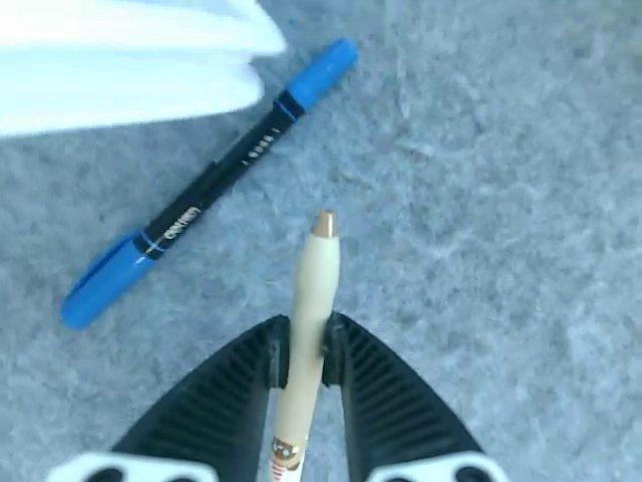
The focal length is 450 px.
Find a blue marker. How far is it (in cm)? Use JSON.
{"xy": [212, 181], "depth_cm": 15.3}
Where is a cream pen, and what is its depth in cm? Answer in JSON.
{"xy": [313, 282], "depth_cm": 11.8}
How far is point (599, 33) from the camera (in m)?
0.149
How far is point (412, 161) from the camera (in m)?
0.159
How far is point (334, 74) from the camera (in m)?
0.147
